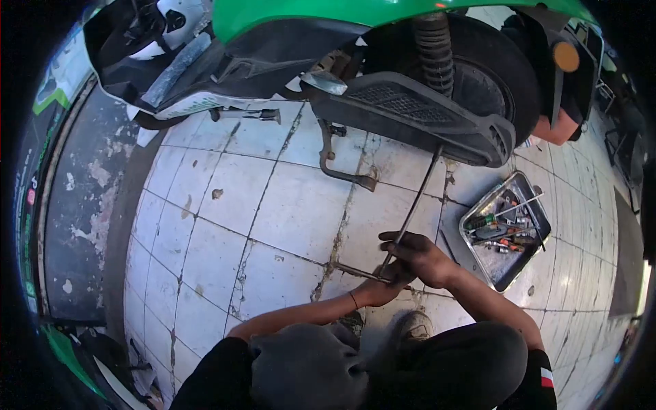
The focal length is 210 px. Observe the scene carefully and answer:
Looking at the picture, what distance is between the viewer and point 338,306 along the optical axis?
1.226 feet

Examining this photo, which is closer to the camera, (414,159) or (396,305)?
(396,305)

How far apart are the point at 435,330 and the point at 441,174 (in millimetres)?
504

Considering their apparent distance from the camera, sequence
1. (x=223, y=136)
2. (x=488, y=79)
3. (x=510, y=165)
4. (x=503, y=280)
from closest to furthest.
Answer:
(x=488, y=79)
(x=503, y=280)
(x=510, y=165)
(x=223, y=136)

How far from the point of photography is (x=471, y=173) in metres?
0.623

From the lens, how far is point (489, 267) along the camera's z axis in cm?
53.2

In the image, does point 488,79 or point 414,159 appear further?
point 414,159

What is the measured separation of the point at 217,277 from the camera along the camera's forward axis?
666 mm

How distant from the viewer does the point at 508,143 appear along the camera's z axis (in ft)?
1.028

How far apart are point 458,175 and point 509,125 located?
36.6cm

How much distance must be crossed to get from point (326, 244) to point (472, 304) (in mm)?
452

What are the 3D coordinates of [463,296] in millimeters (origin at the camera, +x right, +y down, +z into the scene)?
(215, 142, 289)

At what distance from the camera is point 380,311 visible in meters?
0.563

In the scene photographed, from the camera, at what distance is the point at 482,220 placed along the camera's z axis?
1.777 feet

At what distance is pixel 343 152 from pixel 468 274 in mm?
559

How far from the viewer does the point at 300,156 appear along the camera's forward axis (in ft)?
2.400

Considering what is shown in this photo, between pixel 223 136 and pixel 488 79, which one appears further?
pixel 223 136

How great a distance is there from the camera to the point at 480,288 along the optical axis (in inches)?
10.57

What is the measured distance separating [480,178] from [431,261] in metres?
0.507

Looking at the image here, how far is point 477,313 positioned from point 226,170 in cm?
92.9

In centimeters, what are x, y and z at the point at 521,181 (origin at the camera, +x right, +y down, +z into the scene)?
(68.8, -11.7, 54.5)

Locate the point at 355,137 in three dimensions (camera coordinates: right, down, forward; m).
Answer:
(0.067, -0.268, 0.716)

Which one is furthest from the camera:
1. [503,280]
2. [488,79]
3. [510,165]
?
[510,165]
